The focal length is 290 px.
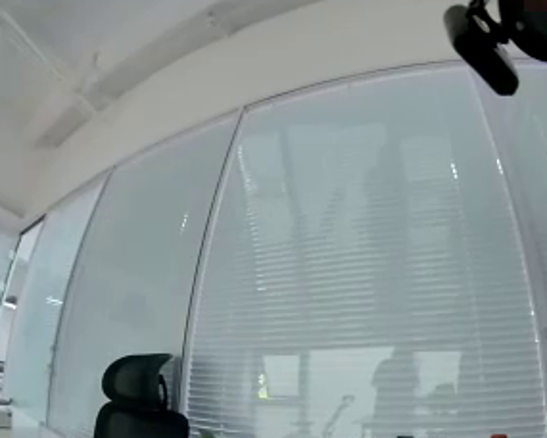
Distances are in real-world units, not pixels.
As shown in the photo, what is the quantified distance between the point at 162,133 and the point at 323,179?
4.342 feet

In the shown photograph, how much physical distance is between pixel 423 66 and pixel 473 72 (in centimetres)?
22.1

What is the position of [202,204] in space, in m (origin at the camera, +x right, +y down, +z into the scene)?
(-0.301, -0.064, 1.334)

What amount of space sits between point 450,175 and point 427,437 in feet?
2.57

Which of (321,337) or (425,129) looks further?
(425,129)

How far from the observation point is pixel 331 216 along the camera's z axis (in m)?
0.97

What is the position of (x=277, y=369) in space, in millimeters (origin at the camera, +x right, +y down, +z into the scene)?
(-11, 427, 785)

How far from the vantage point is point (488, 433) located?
403 mm

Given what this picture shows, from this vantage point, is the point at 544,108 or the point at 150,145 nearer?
the point at 544,108

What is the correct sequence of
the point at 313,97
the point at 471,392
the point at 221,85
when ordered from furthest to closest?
the point at 221,85, the point at 313,97, the point at 471,392

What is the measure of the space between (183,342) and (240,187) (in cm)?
63.5

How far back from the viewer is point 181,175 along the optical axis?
1559mm

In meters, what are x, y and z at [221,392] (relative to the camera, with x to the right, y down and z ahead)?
(-0.196, 0.524, 0.845)

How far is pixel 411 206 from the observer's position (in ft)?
2.74

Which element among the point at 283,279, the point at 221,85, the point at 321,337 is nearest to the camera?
the point at 321,337

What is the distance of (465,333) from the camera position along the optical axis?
56.1 cm

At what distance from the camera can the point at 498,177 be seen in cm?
73.8

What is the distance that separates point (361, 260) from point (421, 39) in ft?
4.03

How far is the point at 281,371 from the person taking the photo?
2.547 ft

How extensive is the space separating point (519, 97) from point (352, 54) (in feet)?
2.78

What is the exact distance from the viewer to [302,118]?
133.6cm

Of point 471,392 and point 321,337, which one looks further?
point 321,337

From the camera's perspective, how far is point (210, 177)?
1412 mm
